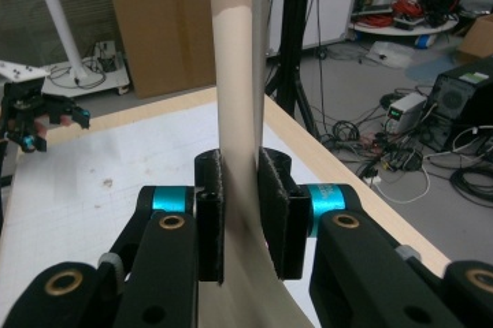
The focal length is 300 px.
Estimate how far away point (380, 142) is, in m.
1.468
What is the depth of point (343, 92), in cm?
190.9
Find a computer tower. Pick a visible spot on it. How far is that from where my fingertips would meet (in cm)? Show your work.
Where the fingertips would meet: pixel (232, 180), depth ~ 11.2 cm
Computer tower: pixel (464, 94), depth ~ 120.9 cm
Forward = object depth - fingertip depth = 120.9 - 11.2 = 109.7 cm
Right of the fingertips ~ 103.7 cm
Down from the fingertips ~ -28.8 cm
Total distance = sqrt(forward**2 + right**2 + down**2) = sqrt(109.7**2 + 103.7**2 + (-28.8)**2) = 153.7 cm
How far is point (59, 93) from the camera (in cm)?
214.4
